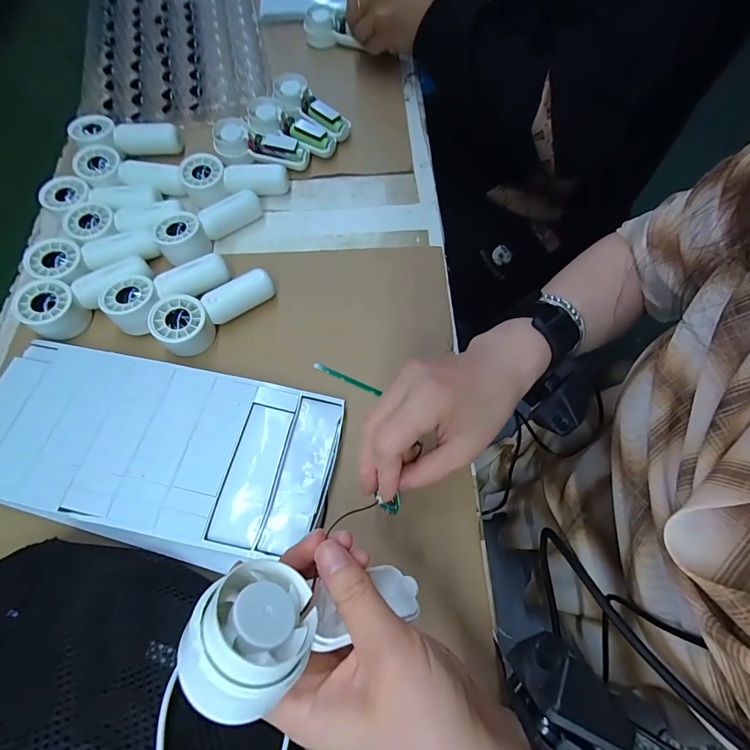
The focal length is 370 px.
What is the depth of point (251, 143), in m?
0.412
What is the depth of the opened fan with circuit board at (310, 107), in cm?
44.7
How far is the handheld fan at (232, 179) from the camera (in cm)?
41.0
